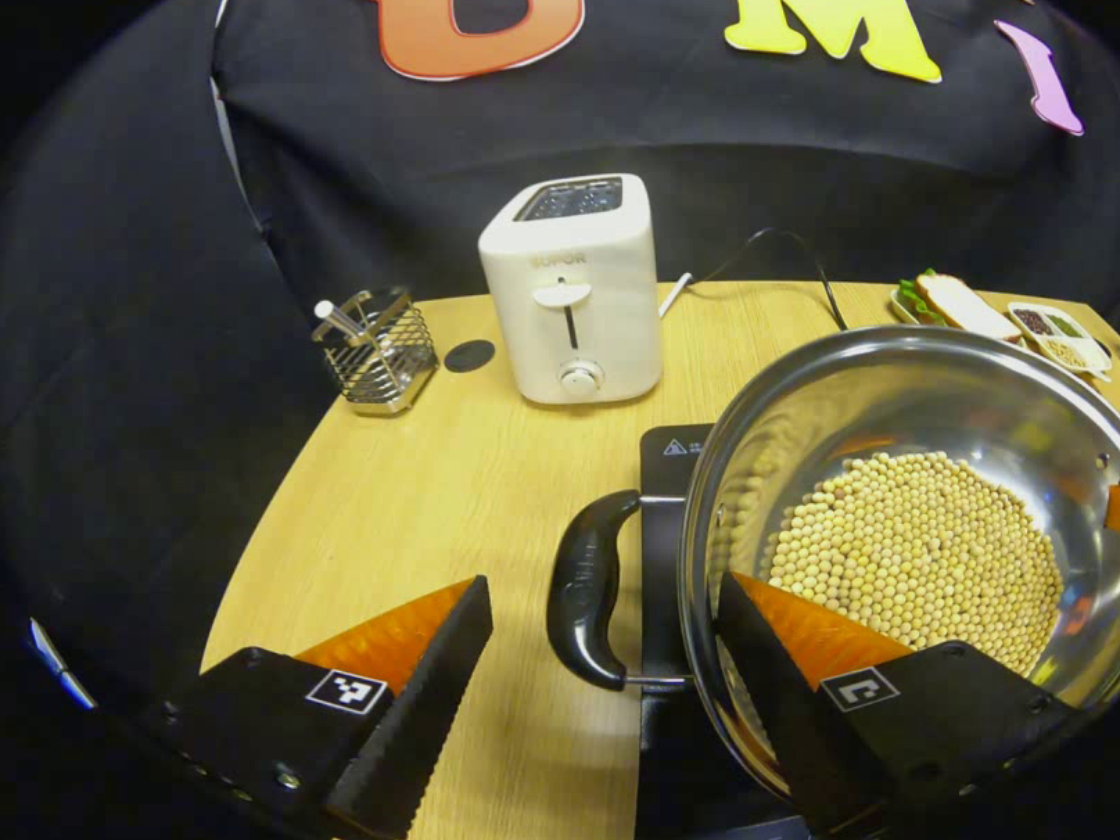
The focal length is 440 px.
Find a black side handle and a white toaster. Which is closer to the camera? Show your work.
Black side handle: pixel (581, 634), depth ≈ 12.4 cm
White toaster: pixel (569, 264), depth ≈ 25.8 cm
Comparison: 12.4 < 25.8
Closer to the camera: black side handle
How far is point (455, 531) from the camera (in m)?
0.265
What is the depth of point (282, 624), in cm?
20.1
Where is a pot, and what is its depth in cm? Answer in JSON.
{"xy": [876, 388], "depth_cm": 20.3}
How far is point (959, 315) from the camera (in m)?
0.346
